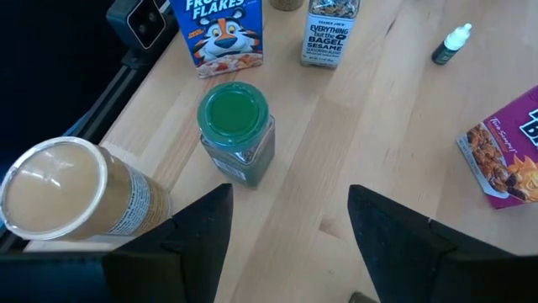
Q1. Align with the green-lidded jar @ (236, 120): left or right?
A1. left

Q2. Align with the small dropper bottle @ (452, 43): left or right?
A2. right

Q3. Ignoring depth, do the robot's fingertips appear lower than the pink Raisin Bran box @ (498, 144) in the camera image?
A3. yes

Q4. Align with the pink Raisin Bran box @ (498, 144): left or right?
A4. right

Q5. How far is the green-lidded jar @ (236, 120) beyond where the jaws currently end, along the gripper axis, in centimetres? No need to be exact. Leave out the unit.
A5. 7

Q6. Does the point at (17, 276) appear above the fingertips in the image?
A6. no

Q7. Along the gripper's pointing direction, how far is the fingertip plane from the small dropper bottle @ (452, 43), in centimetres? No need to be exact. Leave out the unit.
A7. 20

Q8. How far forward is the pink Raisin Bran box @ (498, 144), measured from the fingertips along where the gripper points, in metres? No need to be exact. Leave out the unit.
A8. 0.12

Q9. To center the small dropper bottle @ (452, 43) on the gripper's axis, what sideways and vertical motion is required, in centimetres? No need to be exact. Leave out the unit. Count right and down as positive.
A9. 18, -6

